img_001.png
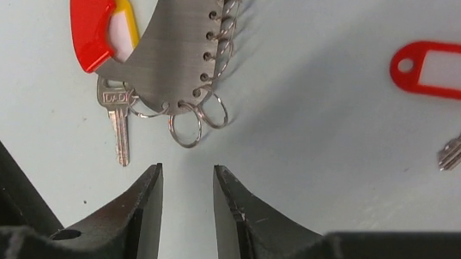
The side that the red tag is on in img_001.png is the right.
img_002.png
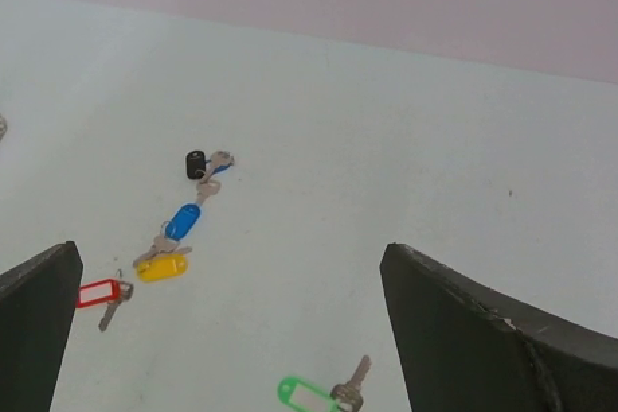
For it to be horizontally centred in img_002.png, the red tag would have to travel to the right.
